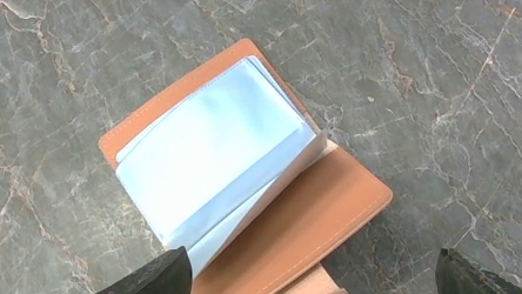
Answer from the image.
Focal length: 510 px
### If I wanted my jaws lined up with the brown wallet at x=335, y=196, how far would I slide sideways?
Right by 0.9 centimetres

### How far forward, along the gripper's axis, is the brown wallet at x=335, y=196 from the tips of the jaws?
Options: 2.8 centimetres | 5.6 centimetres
5.6 centimetres

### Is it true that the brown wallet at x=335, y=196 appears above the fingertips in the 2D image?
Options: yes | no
yes

